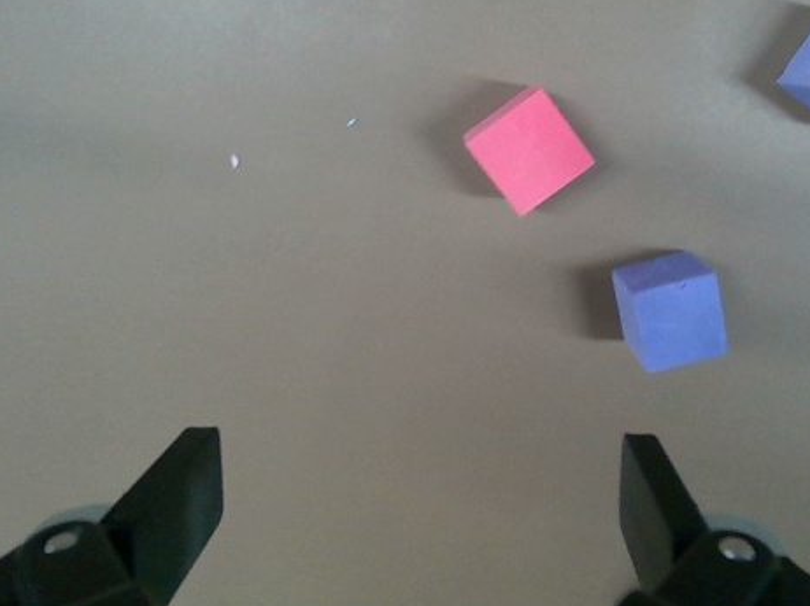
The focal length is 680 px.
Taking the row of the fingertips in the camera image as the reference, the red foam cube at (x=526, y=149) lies above it.
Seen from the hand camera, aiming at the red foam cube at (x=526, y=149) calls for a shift up.
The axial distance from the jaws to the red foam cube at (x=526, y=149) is 0.28 m.
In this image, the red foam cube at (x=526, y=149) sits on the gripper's right.
